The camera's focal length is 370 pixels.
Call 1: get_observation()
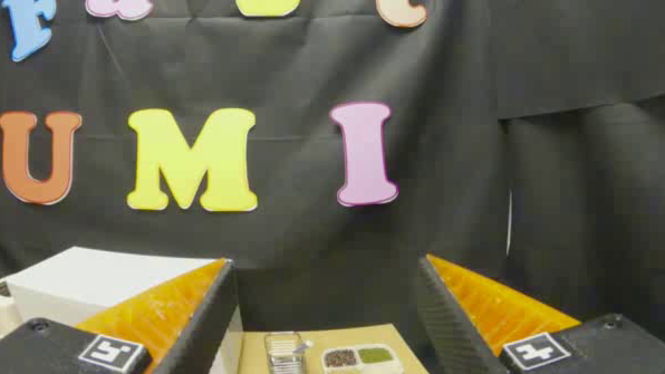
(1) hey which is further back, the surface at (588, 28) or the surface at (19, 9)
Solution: surface at (19, 9)
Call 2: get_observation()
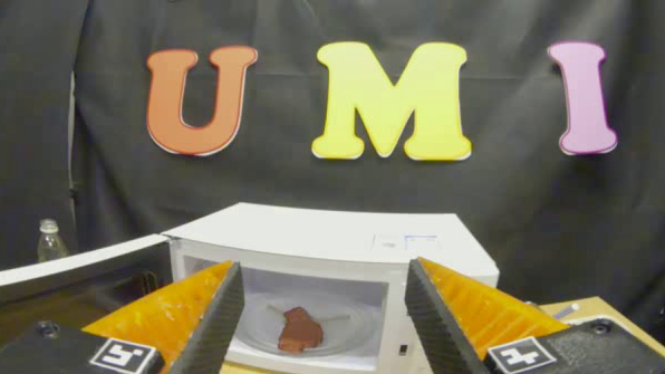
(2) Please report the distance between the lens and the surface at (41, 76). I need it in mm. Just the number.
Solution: 713
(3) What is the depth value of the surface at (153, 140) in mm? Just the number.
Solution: 842
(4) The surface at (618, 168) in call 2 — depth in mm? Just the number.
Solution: 701
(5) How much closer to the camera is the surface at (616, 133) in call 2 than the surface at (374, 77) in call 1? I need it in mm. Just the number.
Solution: 275
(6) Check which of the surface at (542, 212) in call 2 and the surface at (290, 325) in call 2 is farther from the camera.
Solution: surface at (542, 212) in call 2
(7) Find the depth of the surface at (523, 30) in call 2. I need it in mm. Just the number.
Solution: 723
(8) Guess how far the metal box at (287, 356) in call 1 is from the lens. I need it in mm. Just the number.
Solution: 736
